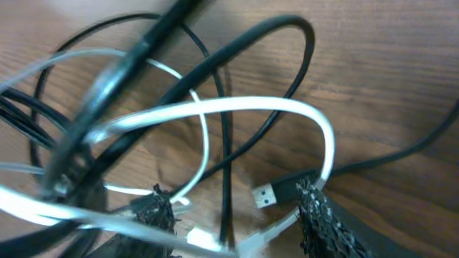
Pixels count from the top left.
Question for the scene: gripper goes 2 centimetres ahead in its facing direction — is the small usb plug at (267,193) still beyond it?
yes
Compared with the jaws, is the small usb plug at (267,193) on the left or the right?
right
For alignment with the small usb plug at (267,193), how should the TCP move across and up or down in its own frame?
right: 2.5 centimetres / down: 2.9 centimetres
